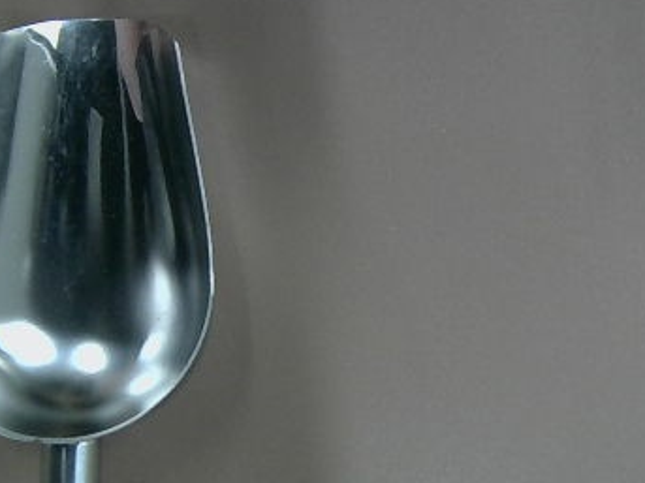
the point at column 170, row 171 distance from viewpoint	31 cm
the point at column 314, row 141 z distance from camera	32 cm
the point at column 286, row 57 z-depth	32 cm
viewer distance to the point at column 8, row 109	31 cm
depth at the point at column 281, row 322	33 cm
